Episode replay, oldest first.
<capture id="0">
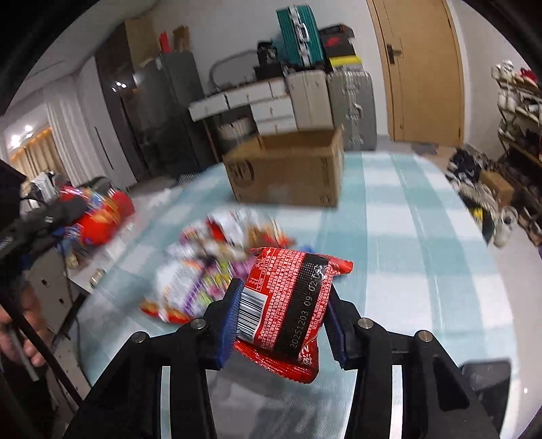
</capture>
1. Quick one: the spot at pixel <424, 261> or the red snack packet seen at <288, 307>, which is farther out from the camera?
The spot at pixel <424, 261>.
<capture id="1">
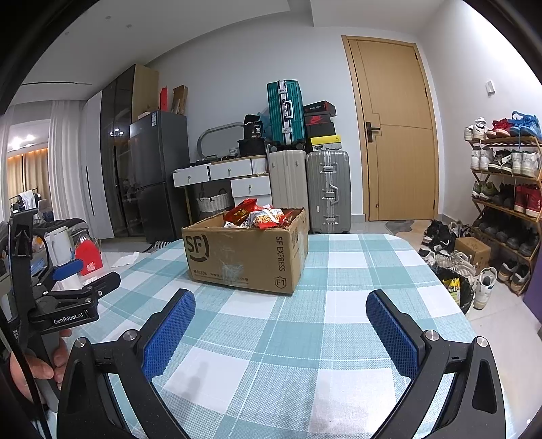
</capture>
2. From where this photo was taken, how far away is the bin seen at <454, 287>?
About 0.497 m.
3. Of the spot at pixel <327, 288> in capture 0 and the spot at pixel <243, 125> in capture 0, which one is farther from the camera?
The spot at pixel <243, 125> in capture 0.
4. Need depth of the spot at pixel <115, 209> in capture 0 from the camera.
About 0.743 m.
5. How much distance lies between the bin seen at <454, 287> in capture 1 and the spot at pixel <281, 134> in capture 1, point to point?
About 1.773 m.
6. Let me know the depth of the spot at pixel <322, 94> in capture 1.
About 2.094 m.
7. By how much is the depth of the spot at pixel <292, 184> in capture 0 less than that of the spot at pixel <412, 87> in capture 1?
1.515 m.
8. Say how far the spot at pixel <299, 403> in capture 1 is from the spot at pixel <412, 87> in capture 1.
About 3.312 m.
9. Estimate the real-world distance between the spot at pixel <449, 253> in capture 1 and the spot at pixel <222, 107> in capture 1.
About 2.968 m.
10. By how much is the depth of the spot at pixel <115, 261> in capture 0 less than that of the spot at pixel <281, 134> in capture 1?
1.387 m.
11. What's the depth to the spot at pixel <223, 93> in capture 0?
About 1.609 m.
